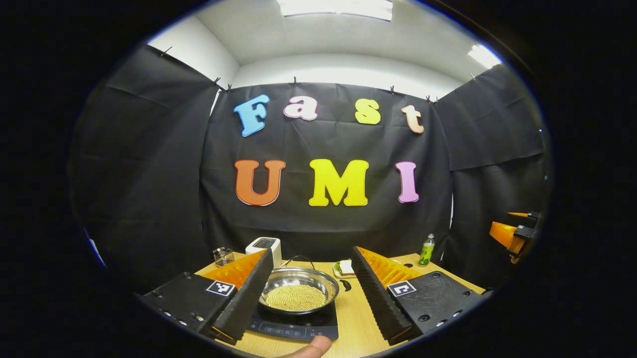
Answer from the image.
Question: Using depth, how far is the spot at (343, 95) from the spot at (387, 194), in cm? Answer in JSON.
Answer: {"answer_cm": 85.6}

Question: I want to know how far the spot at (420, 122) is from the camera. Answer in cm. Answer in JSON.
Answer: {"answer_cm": 100.4}

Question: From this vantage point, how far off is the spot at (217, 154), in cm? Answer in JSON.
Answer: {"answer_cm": 90.7}

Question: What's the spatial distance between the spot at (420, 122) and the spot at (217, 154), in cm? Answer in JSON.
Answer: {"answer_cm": 154.2}

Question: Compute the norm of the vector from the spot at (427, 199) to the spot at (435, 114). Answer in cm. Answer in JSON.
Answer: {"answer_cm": 87.1}

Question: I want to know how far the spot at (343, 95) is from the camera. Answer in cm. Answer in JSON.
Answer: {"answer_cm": 100.1}

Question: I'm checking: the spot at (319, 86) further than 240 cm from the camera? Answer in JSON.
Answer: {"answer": false}

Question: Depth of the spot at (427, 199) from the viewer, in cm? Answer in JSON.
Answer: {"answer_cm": 94.5}

